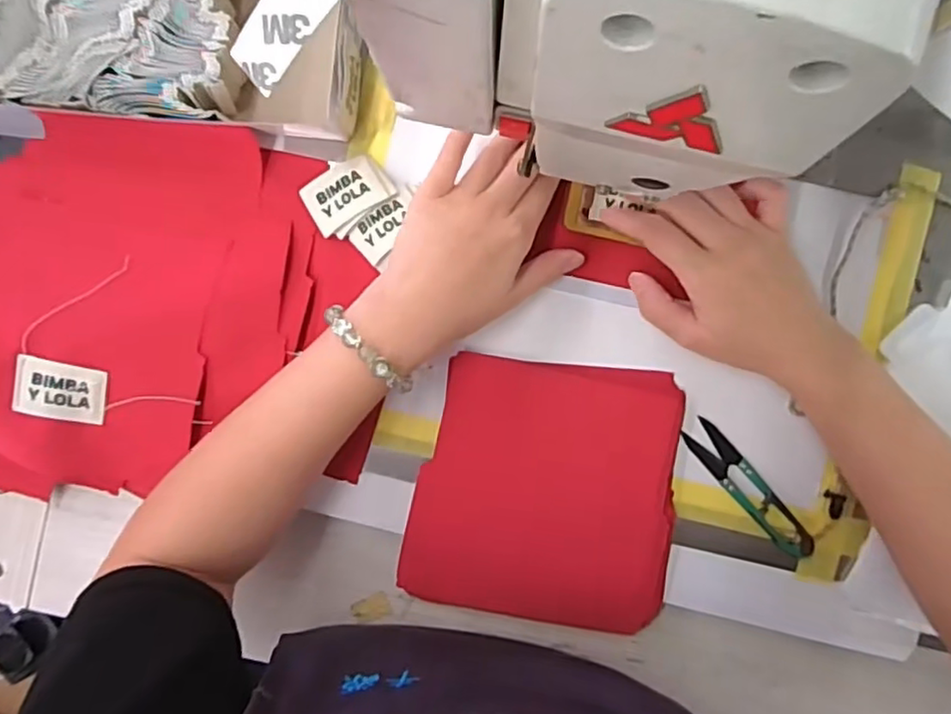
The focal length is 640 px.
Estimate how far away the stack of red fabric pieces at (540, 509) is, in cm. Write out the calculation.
Endpoints: (416, 480), (674, 520)
Real size ≈ 16.3 cm
Size in pixels = √((674 - 416)² + (520 - 480)²) = 261 px
Distance = focal length × real size / size in pixels = 640 × 16.3 / 261 = 40.0 cm
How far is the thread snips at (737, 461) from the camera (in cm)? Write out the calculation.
Endpoints: (681, 430), (799, 559)
Real size ≈ 11.0 cm
Size in pixels = √((799 - 681)² + (559 - 430)²) = 175 px
Distance = focal length × real size / size in pixels = 640 × 11.0 / 175 = 40.2 cm
